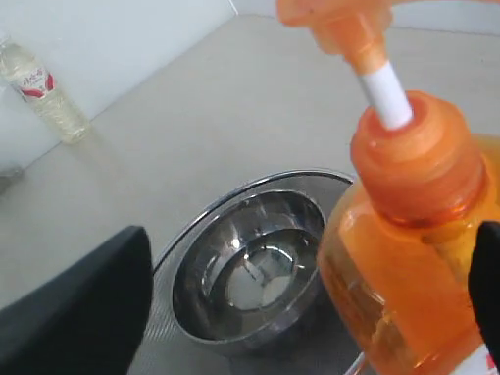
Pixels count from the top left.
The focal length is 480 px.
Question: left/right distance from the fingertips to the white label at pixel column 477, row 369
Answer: Maybe 49 mm to the right.

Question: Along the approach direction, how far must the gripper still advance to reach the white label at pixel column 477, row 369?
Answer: The white label at pixel column 477, row 369: 7 mm.

